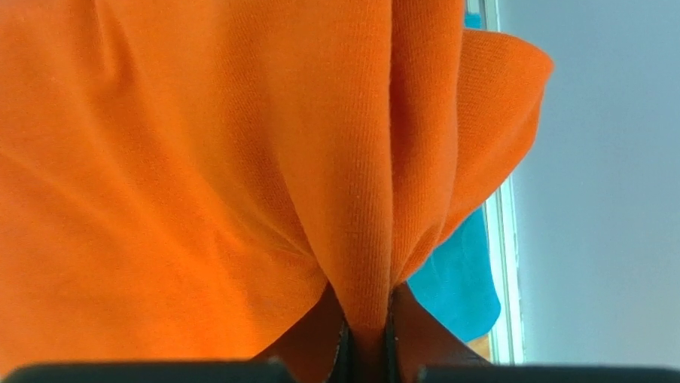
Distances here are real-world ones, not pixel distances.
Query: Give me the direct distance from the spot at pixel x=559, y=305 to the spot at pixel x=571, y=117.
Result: A string stretched from the spot at pixel x=559, y=305 to the spot at pixel x=571, y=117 would measure 0.142 m.
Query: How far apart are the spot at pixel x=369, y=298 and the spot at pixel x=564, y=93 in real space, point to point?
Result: The estimated distance from the spot at pixel x=564, y=93 to the spot at pixel x=369, y=298 is 0.285 m.
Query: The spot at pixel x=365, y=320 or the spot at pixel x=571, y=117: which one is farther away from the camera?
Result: Of the two, the spot at pixel x=365, y=320 and the spot at pixel x=571, y=117, the farther is the spot at pixel x=571, y=117.
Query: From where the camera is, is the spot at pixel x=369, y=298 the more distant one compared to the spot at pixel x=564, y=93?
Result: no
